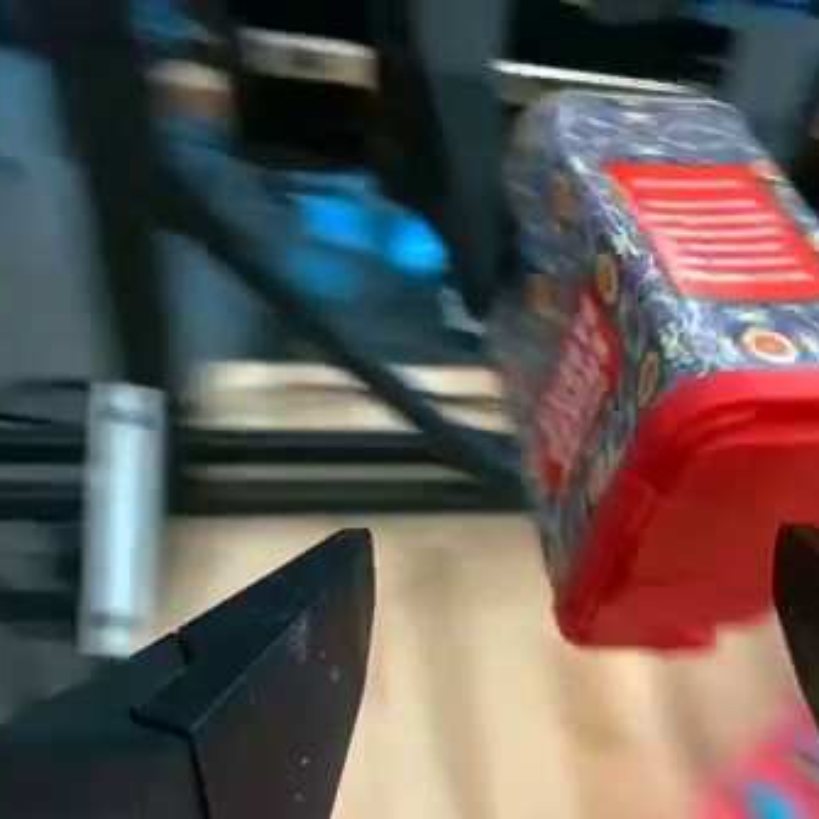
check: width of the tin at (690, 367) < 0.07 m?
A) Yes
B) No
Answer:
A) Yes
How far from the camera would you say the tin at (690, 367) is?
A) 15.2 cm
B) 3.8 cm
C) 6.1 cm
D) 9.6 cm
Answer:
D) 9.6 cm
